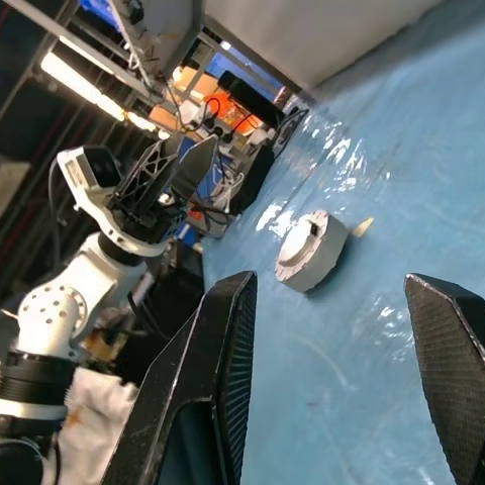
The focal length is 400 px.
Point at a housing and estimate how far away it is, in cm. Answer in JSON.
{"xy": [310, 254], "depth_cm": 39.5}
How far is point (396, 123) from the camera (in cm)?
49.0
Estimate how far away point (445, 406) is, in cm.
8.0
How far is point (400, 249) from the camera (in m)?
0.330
